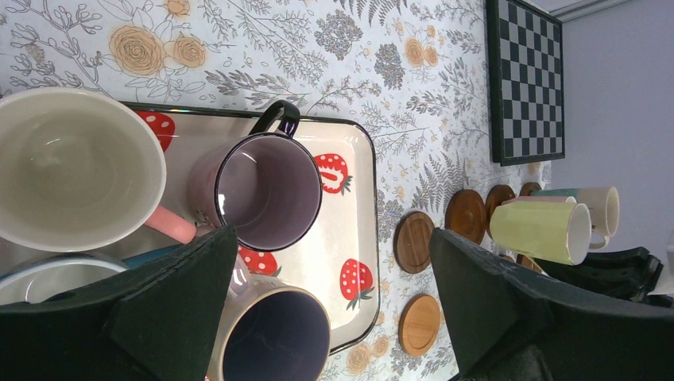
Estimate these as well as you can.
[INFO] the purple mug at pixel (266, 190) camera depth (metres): 0.34
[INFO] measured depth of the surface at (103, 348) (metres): 0.06
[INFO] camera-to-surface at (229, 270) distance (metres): 0.14
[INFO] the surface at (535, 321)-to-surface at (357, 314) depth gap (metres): 0.35
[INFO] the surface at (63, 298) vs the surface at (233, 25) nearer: surface at (63, 298)
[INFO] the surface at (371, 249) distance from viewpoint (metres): 0.43
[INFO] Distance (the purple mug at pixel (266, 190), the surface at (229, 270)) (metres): 0.20
